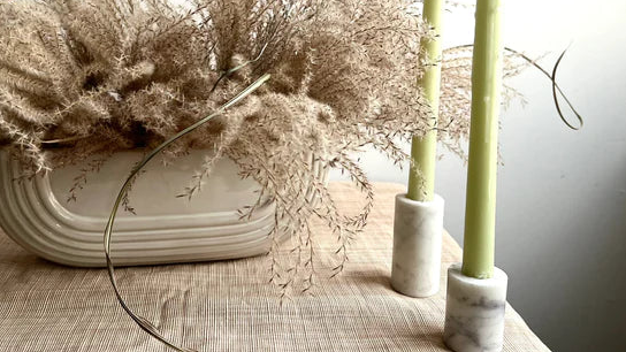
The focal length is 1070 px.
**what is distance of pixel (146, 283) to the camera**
88.8 cm from the camera.

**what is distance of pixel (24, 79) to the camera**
81.4 cm from the camera.

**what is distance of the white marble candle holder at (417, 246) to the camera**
87.0 cm from the camera.

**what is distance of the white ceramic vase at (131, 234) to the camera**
89.3 cm from the camera.

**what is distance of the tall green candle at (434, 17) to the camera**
86.2 cm from the camera.

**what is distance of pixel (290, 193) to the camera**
79.1 cm from the camera.

